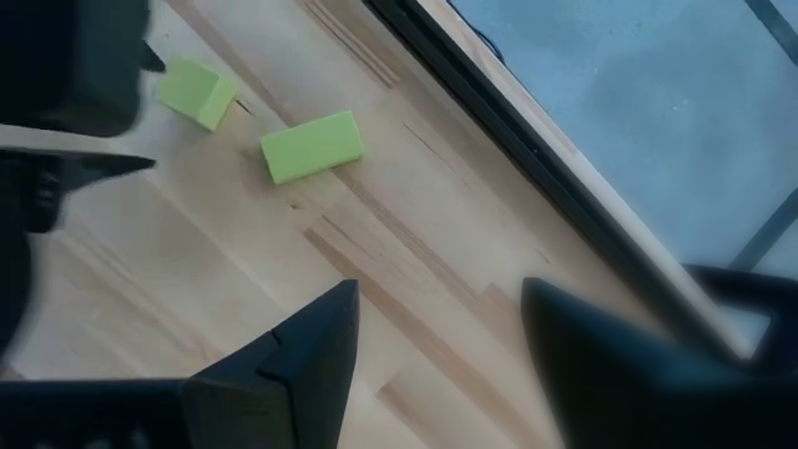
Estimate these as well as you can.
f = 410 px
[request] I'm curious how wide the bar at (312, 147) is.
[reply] approx. 3.1 cm
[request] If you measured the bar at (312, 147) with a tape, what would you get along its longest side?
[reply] approx. 6.0 cm
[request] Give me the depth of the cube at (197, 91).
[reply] approx. 23.2 cm
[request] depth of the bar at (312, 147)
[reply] approx. 25.6 cm
